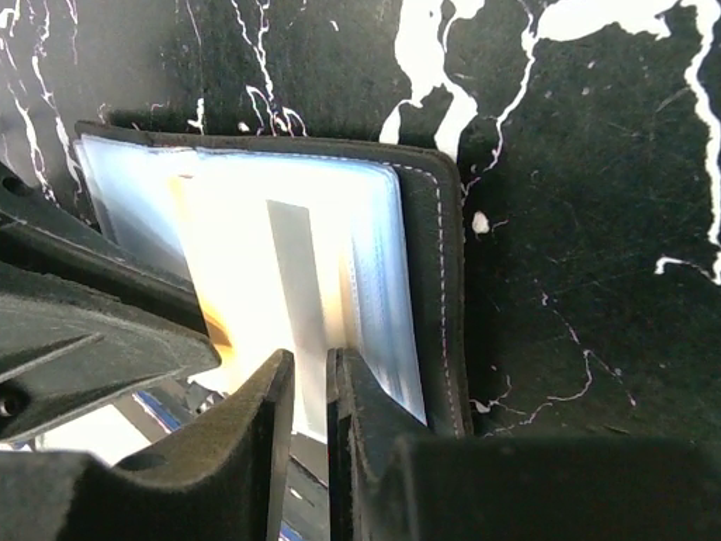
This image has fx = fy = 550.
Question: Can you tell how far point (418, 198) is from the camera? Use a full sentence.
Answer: The distance from the camera to point (418, 198) is 11.4cm.

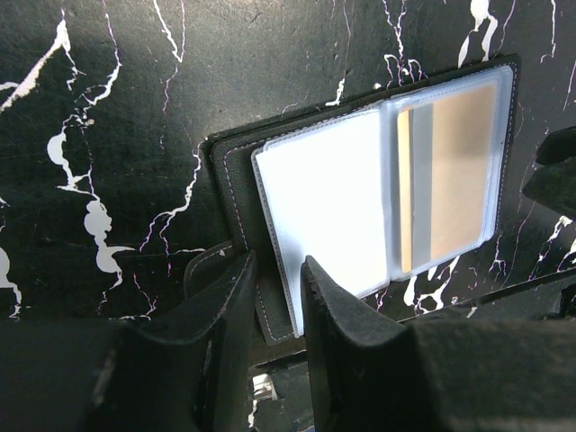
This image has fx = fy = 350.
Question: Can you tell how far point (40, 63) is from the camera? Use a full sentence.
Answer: The distance from the camera to point (40, 63) is 9.8cm.

